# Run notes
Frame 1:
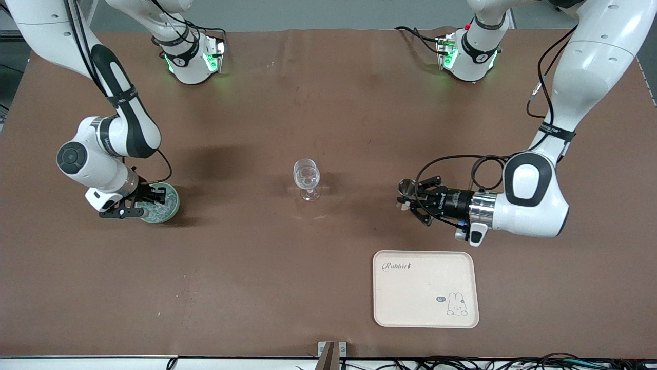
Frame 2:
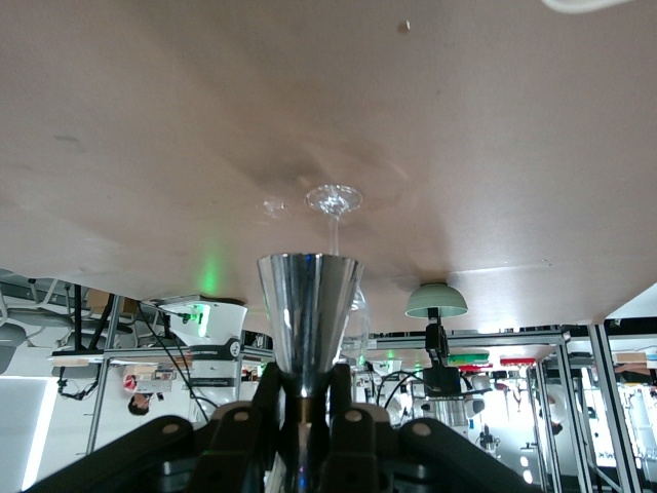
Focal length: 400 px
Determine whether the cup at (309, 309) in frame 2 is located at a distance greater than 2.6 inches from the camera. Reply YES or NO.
YES
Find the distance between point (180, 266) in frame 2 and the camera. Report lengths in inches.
29.3 inches
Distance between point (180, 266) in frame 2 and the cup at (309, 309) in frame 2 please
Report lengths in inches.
26.4 inches
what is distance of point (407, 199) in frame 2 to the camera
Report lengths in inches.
18.9 inches
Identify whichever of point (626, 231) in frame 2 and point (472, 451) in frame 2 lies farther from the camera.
Point (626, 231) in frame 2
